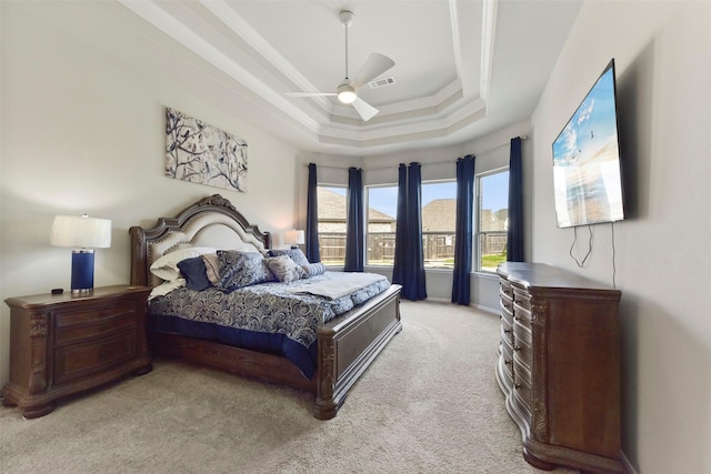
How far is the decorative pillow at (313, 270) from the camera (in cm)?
364.2
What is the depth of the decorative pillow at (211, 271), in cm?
282.0
